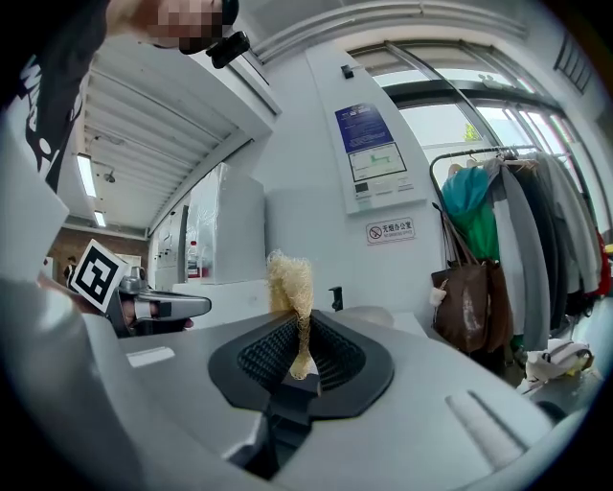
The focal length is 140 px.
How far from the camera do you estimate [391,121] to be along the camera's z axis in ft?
2.240

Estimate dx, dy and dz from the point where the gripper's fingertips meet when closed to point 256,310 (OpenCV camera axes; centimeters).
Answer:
(-25.4, 29.7, 56.5)

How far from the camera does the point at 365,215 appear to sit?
2.458 ft

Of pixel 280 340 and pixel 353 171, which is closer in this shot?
pixel 280 340

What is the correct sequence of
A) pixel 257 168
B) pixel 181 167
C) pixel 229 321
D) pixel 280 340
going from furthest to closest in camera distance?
pixel 181 167 → pixel 257 168 → pixel 229 321 → pixel 280 340

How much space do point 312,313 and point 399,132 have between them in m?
1.052

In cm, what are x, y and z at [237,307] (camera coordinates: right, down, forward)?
(-31.9, 29.9, 58.3)

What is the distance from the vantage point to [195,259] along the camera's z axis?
2.032 ft

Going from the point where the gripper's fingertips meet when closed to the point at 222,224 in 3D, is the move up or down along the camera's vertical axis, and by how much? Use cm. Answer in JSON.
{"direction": "up", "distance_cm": 13.5}

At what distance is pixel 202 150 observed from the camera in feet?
4.852

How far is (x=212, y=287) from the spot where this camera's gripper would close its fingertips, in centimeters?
57.2

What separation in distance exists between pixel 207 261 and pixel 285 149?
3.331ft

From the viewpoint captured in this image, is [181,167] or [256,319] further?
[181,167]

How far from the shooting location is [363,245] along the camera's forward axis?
73.5 cm

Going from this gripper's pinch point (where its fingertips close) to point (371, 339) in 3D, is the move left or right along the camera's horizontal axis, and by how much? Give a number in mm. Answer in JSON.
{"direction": "right", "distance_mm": 37}

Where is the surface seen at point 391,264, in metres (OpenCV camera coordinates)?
(0.419, 0.114, 0.661)

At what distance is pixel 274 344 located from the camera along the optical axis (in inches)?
2.73

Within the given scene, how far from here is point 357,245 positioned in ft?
2.456

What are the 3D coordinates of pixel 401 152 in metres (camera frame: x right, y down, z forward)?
(0.524, -0.492, 0.647)

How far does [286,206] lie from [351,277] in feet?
2.043

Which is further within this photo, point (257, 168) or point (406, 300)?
point (257, 168)

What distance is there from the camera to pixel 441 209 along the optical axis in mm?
532

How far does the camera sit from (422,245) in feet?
1.963

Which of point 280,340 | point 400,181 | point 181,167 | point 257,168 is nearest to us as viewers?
point 280,340

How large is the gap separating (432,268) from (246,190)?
112.3 cm

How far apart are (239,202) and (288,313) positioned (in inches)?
32.85

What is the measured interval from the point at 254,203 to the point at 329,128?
772mm
